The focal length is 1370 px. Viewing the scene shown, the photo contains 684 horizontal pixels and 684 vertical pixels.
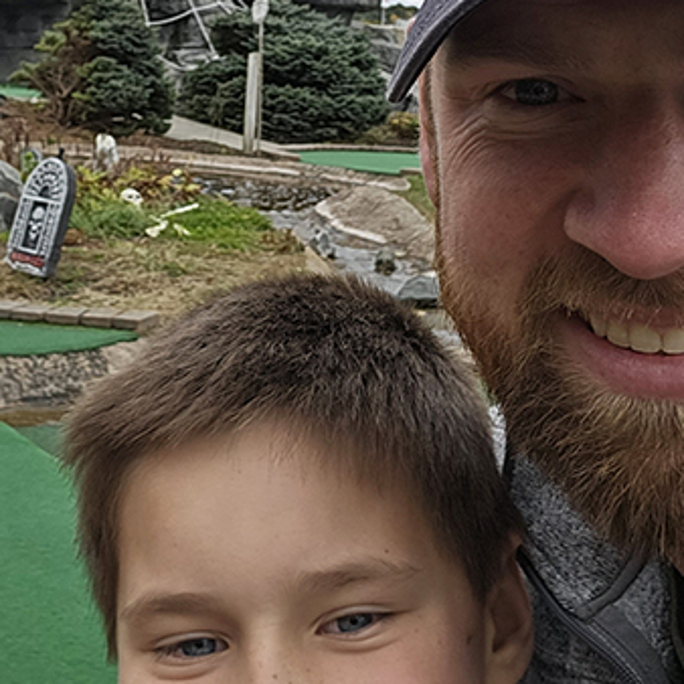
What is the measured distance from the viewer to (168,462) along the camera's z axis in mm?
1541

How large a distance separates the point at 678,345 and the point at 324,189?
16889 millimetres

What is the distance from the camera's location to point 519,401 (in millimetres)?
1501

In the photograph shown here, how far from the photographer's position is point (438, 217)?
1.60 m

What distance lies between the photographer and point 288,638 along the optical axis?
4.69 ft

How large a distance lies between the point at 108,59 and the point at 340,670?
2143 centimetres

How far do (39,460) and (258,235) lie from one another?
8.16m

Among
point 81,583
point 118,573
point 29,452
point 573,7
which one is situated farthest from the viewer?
point 29,452

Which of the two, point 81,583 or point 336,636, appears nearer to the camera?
point 336,636

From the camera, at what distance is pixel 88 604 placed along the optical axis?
411cm

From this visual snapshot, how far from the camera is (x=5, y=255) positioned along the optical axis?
11001 millimetres

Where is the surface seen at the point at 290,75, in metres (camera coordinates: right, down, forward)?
(-0.96, -4.85, 25.26)

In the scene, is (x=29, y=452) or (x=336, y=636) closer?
(x=336, y=636)

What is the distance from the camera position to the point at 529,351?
1472 millimetres

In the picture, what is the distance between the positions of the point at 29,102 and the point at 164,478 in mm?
23940

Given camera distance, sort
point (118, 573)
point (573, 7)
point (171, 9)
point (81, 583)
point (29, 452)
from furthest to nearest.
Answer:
1. point (171, 9)
2. point (29, 452)
3. point (81, 583)
4. point (118, 573)
5. point (573, 7)

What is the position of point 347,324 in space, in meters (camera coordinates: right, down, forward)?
(0.01, -0.02, 1.70)

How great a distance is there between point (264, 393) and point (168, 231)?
1167 cm

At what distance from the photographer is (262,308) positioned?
172 cm

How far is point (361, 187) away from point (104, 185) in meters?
4.04

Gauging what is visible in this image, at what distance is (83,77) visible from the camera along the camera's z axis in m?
22.0

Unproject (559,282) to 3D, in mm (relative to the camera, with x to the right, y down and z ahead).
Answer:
(222, -61, 1429)
